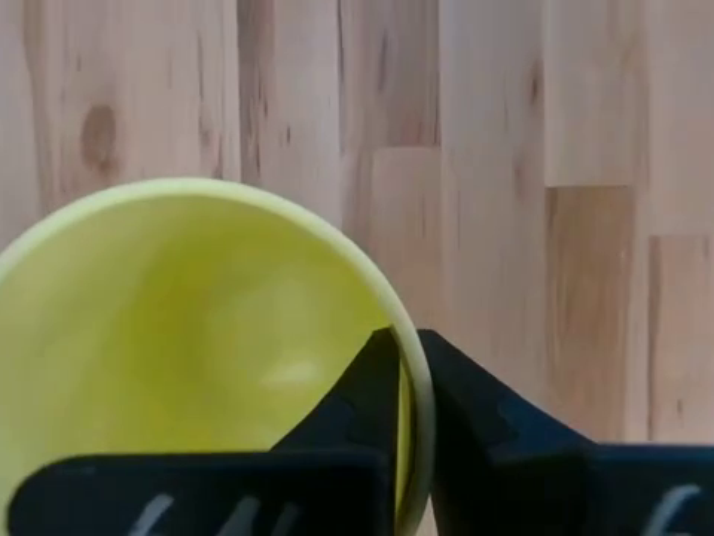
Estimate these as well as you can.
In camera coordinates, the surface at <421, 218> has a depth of 8.4 inches.
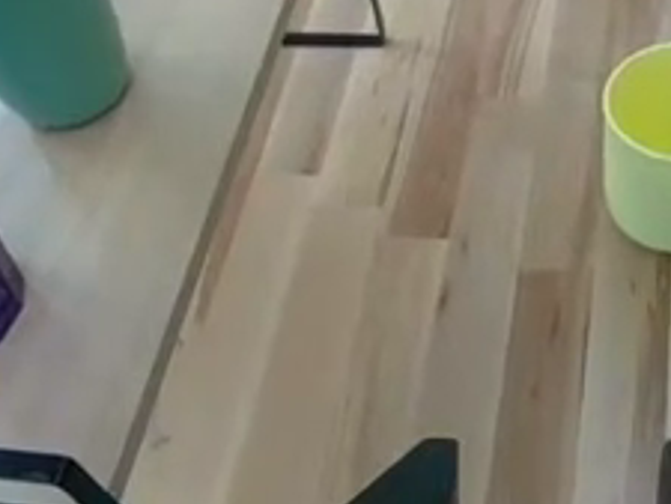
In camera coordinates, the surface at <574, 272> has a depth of 21.4 inches.
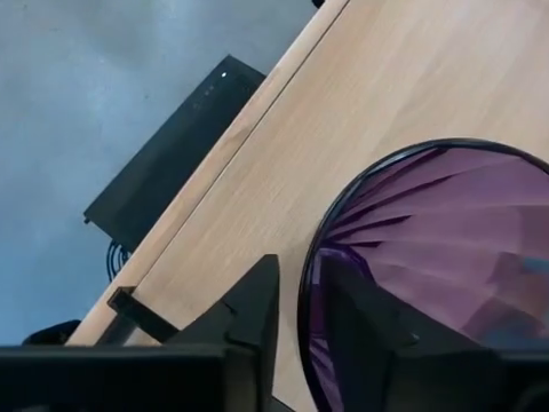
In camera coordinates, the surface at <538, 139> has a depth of 10.7 inches.
